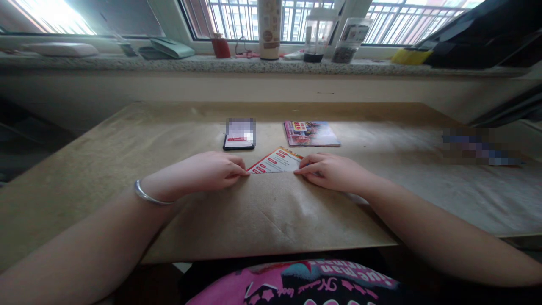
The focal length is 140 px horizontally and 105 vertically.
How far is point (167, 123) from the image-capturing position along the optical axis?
0.419m

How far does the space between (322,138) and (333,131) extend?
6.1cm

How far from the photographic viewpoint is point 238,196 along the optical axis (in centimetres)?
25.5

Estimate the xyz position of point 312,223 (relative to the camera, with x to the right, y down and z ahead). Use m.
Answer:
(0.062, 0.155, 0.223)

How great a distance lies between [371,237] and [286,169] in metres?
0.200

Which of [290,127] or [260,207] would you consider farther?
[290,127]

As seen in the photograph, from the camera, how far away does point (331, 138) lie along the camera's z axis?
38.4cm

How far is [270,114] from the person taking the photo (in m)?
0.468

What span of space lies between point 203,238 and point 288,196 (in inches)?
6.07

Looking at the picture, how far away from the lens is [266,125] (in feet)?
1.376

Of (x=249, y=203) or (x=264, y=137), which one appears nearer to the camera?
(x=249, y=203)

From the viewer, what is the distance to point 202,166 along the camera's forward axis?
19.4 cm

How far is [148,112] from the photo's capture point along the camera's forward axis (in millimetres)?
461

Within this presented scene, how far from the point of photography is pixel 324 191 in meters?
0.270

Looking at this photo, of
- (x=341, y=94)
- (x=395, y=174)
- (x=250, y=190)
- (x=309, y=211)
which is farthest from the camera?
(x=341, y=94)

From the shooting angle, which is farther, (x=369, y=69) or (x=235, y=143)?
(x=369, y=69)

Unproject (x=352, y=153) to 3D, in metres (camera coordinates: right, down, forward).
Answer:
(0.195, 0.003, 0.343)

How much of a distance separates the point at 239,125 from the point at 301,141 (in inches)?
7.77

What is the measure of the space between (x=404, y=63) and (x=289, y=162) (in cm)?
59.0

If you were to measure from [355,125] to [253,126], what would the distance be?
329 mm

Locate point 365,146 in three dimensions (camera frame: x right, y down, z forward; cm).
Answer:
(24.4, -2.4, 36.8)

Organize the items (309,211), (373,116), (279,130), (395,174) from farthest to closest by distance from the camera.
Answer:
(373,116)
(279,130)
(395,174)
(309,211)

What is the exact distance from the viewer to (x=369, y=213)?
9.44 inches
